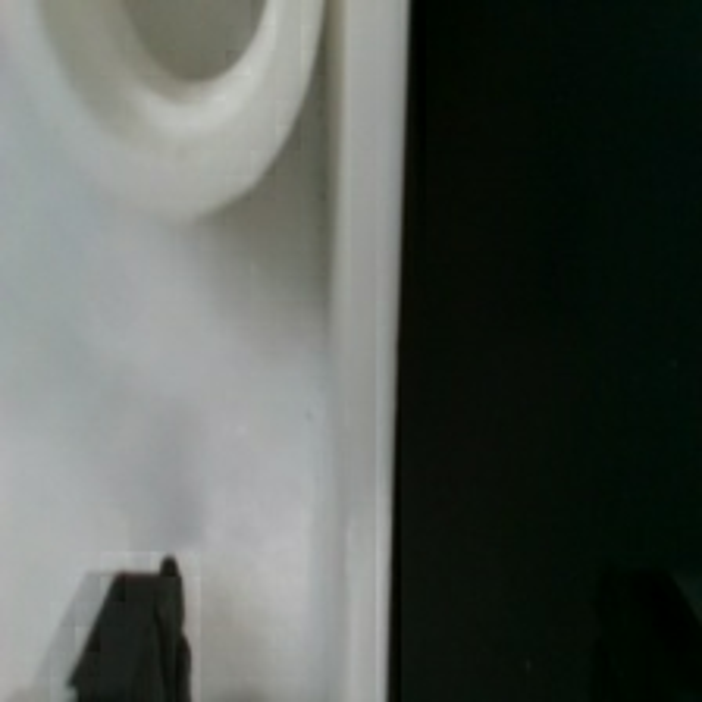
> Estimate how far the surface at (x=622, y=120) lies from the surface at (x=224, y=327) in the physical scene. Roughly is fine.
79 mm
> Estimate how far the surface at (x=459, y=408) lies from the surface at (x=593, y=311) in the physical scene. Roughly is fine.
31 mm
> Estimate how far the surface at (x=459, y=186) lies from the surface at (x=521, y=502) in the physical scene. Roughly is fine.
46 mm
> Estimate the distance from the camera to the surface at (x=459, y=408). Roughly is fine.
105 mm
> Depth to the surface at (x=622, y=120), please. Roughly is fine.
97 mm
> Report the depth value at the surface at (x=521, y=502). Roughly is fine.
113 mm
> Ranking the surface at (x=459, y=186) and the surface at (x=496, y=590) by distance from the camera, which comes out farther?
the surface at (x=496, y=590)
